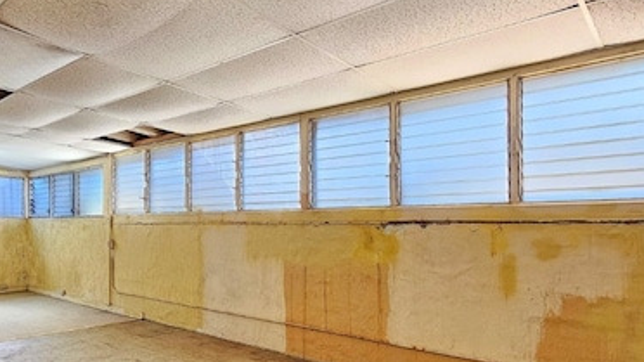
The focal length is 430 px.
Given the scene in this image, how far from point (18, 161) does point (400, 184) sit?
634 cm

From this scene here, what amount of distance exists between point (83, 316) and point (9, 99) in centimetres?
317

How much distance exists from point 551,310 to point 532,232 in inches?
20.0

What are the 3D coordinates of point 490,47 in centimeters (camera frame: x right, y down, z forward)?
(98, -79, 299)

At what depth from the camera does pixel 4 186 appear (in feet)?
24.1

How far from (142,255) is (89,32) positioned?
362cm

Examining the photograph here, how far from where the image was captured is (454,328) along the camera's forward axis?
3.26m

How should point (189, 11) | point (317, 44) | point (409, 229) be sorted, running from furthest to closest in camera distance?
point (409, 229), point (317, 44), point (189, 11)

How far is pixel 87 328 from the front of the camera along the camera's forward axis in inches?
182

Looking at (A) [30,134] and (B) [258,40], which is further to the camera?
(A) [30,134]

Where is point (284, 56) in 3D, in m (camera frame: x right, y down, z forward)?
(-0.28, -0.81, 2.98)

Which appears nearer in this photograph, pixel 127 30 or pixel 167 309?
pixel 127 30

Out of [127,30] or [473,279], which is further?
[473,279]

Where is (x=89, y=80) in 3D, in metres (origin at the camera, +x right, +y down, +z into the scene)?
(-1.81, -0.78, 3.19)

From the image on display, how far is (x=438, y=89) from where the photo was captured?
363 centimetres

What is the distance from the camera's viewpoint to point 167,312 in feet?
16.6

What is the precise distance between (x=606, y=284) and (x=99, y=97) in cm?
394

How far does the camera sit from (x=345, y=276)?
12.4 feet

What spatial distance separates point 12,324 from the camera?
181 inches

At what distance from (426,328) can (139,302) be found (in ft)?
12.6

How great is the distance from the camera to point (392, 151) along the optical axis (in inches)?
149

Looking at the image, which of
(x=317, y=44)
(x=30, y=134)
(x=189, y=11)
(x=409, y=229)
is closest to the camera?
(x=189, y=11)

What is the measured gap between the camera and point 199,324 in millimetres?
4720
